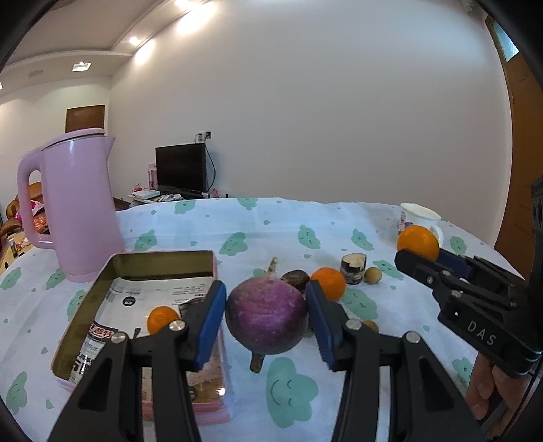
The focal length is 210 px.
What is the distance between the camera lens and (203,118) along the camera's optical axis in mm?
1652

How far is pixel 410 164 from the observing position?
1009 mm

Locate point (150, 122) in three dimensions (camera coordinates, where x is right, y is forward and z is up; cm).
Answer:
(-145.0, 204.2, 137.7)

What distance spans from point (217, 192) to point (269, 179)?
503 mm

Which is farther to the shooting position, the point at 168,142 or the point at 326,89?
the point at 168,142

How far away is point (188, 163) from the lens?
1734mm

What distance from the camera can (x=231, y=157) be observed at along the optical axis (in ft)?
5.373

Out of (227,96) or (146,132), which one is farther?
(146,132)

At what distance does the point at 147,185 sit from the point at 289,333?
2.887 metres

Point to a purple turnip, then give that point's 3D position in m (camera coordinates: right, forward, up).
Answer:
(266, 319), at (0.000, 0.097, -0.043)

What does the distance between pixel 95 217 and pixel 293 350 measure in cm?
32.3

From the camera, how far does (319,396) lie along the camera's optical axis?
129 mm

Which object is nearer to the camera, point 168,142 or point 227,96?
point 227,96

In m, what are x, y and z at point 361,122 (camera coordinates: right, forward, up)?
(0.604, 1.080, 0.694)

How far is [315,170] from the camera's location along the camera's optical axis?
1342 mm

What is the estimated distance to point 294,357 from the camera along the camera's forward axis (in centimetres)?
17.1

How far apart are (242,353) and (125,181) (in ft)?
11.639

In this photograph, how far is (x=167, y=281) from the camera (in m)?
0.260
